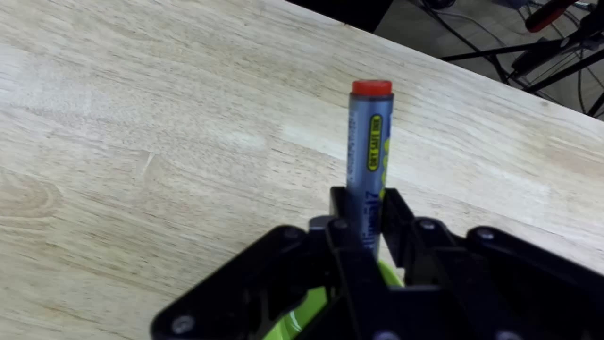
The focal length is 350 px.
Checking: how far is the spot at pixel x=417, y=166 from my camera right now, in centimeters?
34.2cm

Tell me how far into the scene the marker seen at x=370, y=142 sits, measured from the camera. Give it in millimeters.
148mm

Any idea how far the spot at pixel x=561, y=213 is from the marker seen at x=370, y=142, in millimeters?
321mm

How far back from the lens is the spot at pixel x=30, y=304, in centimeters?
27.4cm

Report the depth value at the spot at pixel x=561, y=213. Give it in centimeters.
35.7cm

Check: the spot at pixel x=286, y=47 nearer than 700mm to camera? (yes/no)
yes

